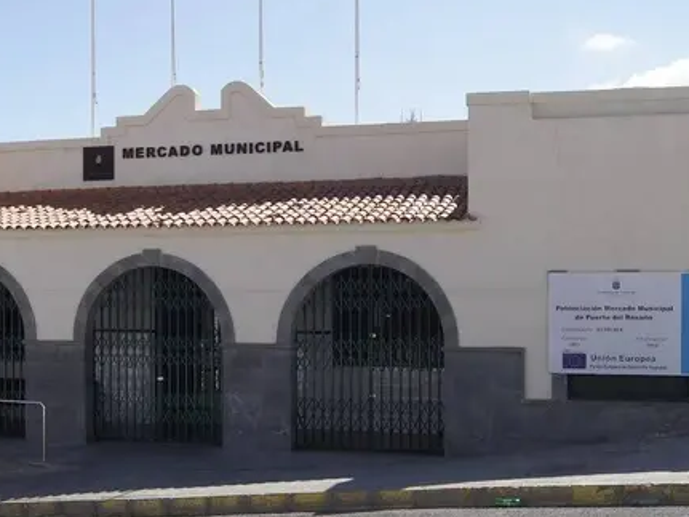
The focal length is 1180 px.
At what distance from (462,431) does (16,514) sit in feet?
18.8

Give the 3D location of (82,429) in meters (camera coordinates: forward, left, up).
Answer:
(17.00, 3.81, -2.49)

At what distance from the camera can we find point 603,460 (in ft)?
44.3

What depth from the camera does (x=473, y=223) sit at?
50.1ft

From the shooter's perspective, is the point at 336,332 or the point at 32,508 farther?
the point at 336,332

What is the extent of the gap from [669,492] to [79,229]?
30.1 feet

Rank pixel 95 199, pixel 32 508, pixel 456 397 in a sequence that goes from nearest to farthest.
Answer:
pixel 32 508
pixel 456 397
pixel 95 199

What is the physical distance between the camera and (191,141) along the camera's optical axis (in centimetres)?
1854

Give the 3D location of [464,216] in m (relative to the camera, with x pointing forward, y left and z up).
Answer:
(15.40, -1.56, 0.54)

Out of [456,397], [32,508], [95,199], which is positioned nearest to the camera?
[32,508]

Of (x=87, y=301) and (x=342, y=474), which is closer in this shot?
(x=342, y=474)

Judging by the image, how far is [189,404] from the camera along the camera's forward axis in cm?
1725

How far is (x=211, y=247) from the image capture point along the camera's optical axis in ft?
53.6

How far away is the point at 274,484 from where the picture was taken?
1337cm

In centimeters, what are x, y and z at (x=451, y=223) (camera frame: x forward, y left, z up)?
(1531, -138, 46)

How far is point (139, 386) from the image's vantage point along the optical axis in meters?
17.6

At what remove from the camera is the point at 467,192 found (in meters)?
16.0

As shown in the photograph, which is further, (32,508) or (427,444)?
(427,444)

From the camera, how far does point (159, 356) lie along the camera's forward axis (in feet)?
56.7

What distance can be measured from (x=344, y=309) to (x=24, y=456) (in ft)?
16.2

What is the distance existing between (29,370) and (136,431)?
1.83 meters

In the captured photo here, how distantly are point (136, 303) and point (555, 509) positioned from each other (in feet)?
27.3

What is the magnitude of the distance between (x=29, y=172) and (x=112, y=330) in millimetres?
3831
